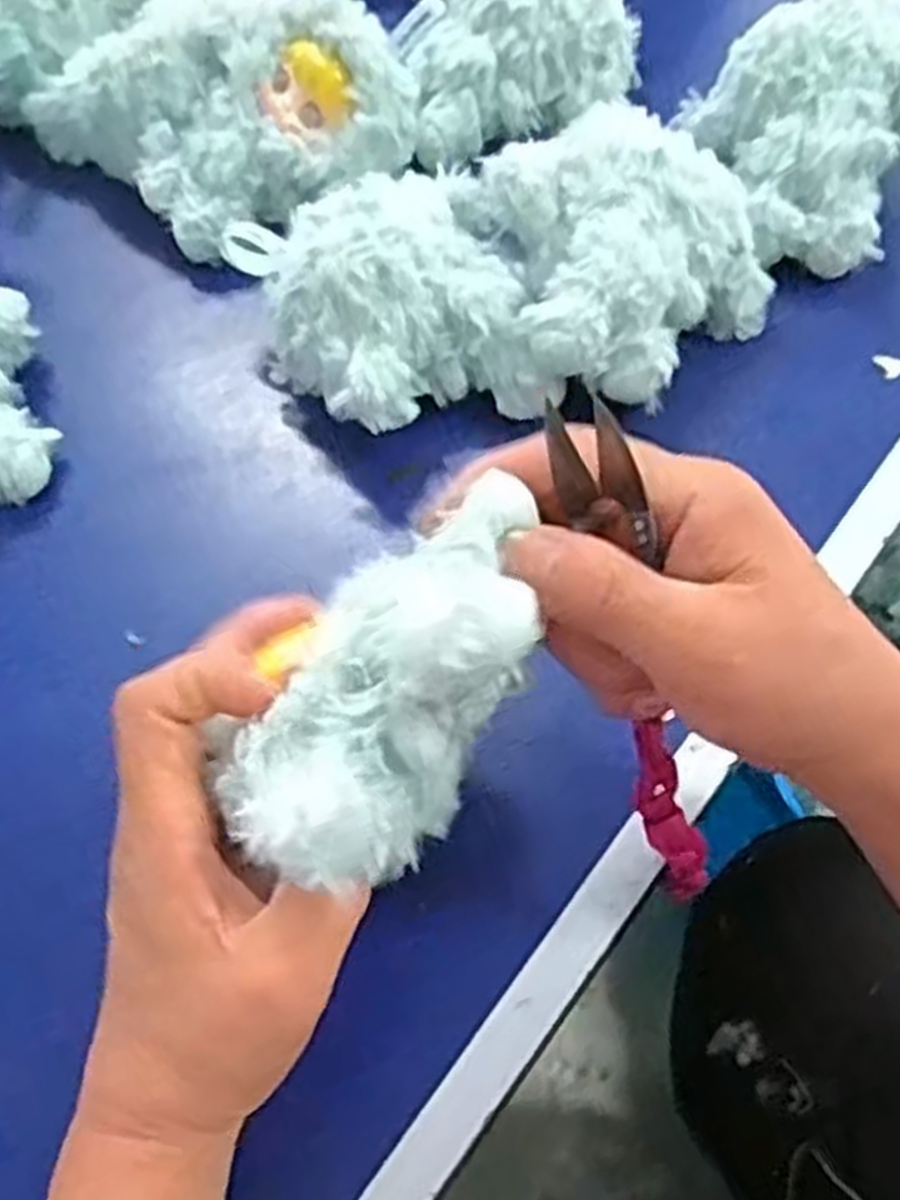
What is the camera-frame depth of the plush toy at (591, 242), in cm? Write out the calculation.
Edges: (589, 108), (652, 408)
Physical span parallel to the image plane ≈ 13.1 cm
Span in the image = √((652 - 589)² + (408 - 108)²) = 307 px
Focal length ≈ 1070 px
Depth = focal length · physical span / span in the image = 1070 · 13.1 / 307 = 45.7 cm
